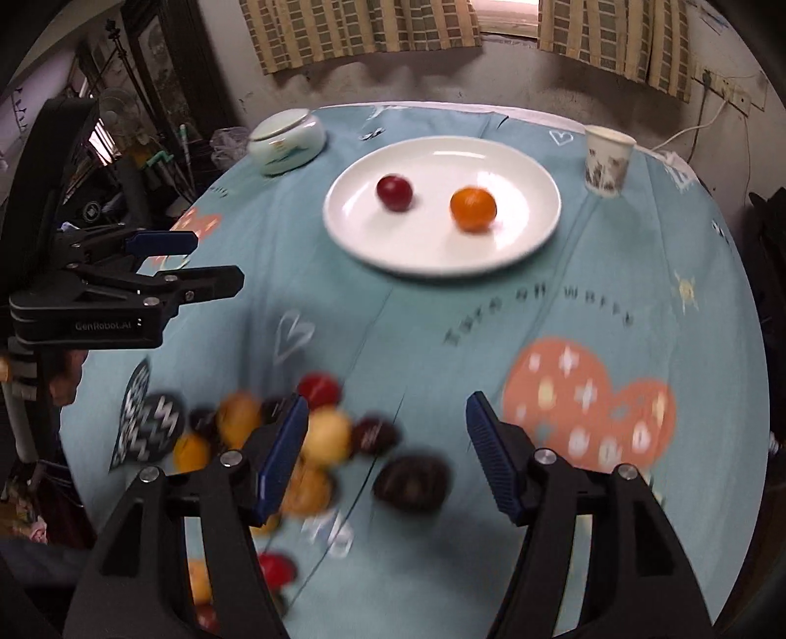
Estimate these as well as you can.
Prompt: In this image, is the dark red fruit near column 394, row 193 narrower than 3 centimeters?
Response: no

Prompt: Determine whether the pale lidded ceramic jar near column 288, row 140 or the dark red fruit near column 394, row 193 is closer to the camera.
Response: the dark red fruit

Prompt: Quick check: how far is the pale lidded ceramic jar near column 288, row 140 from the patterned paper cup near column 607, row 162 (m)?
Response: 0.447 meters

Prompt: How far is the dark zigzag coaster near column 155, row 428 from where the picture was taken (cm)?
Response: 23.0 centimeters

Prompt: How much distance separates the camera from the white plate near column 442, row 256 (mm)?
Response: 272 millimeters

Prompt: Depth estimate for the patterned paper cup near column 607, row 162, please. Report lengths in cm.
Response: 24.9 centimeters

